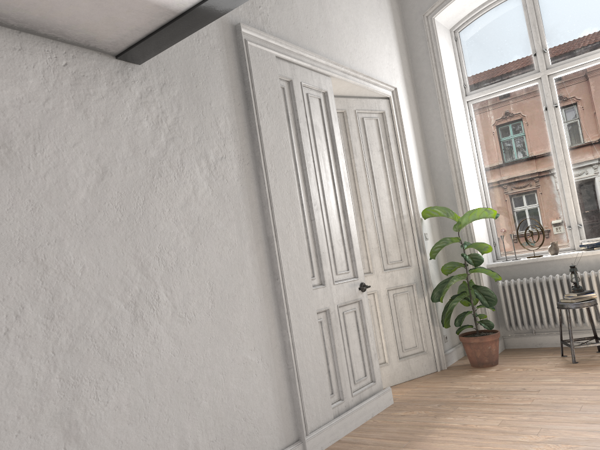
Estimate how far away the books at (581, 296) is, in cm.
483.5
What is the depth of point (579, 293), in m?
4.823
